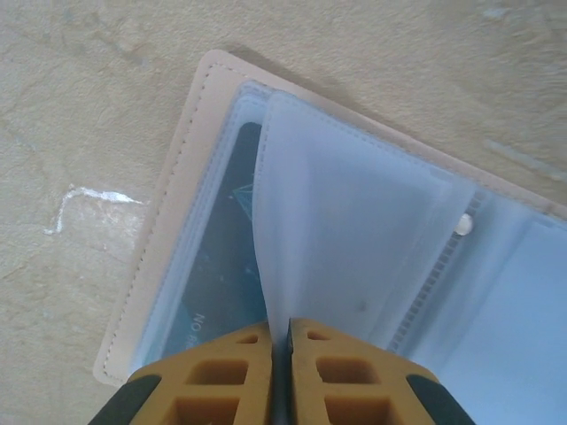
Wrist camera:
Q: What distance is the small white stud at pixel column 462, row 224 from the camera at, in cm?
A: 9.5 cm.
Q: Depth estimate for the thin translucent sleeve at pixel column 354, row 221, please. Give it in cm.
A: 9.5 cm.
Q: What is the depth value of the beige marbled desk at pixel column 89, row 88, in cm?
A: 9.8 cm.
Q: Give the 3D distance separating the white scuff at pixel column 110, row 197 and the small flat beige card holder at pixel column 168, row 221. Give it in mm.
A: 19 mm.
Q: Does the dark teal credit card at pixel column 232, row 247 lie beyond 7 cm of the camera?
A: Yes.
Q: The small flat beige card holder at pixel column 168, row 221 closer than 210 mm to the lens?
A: Yes.
